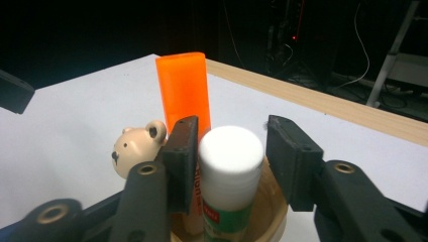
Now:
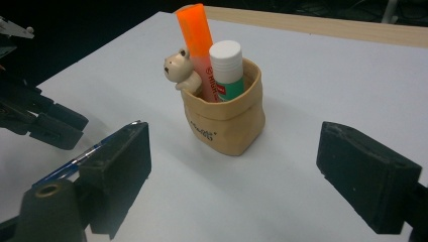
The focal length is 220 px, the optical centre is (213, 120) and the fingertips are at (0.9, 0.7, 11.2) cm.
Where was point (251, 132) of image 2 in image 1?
out of view
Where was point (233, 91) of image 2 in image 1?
[234, 224]
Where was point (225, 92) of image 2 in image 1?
[219, 220]
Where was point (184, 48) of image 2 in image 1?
[156, 124]
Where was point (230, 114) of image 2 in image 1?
out of view
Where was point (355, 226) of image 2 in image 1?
out of view
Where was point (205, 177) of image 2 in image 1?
out of view
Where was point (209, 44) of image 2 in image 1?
[204, 127]
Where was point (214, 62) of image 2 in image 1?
[210, 174]
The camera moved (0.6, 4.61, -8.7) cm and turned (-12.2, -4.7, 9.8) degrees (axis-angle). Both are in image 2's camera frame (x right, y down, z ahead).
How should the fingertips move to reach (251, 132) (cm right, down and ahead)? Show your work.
Same point in image 1: out of view, so can't triangulate
Estimated depth ≈ 21.1 cm
Right of the camera = (x − centre x) × depth / focal length = (251 − 213) × 21.1 / 220 = 3.6 cm
Down from the camera = (y − centre y) × depth / focal length = (132 − 120) × 21.1 / 220 = 1.2 cm
From the fingertips = (right, down, depth) − fingertips = (3.6, 1.2, 21.1) − (0.9, 0.7, 11.2) = (2.7, 0.5, 9.9) cm
Between the fingers? no
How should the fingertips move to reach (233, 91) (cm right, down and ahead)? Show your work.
Same point in image 1: (234, 224)
Lens distortion: small
With the camera's turn undone = (234, 224) rotated by (12.2, 4.7, -9.8) degrees = (263, 166)
Shift in y = 166 − 91 = 75 px
Pixels from centre = 166 − 120 = 46 px
Depth = (focal length × move down − pixels from centre × move ahead) / shift = (220 × 4.61 − 46 × (-8.7)) / 75 = (1014.2 − (-400.2)) / 75 = 1414.4 / 75 = 18.9 cm
Right of the camera = (x − centre x) × depth / focal length = (233 − 213) × 18.9 / 220 = 1.7 cm
Down from the camera = (y − centre y) × depth / focal length = (91 − 120) × 18.9 / 220 = -2.5 cm
From the fingertips = (right, down, depth) − fingertips = (1.7, -2.5, 18.9) − (0.9, 0.7, 11.2) = (0.8, -3.2, 7.7) cm
Between the fingers? no
